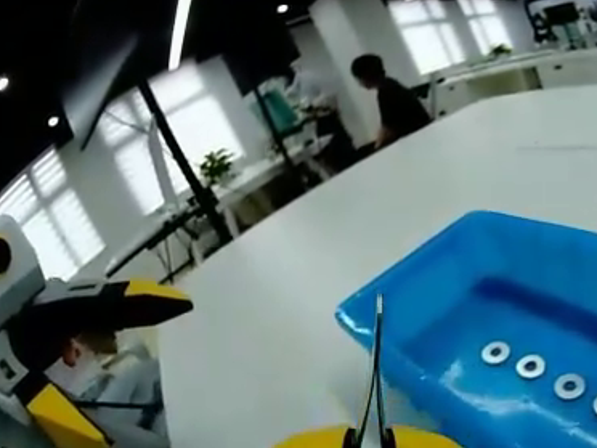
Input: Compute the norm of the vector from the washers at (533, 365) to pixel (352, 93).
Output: 437 cm.
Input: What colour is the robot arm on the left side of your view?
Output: It is black, yellow and white.
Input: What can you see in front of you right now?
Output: I see a white table in an office-like room with a blue tray holding some metal washers, a yellow and black robot arm to the left, and people and windows in the background.
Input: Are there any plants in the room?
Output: Yes, there are.
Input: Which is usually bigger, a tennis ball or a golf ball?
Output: A tennis ball is bigger than a golf ball.
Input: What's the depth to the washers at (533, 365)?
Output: 13 cm.
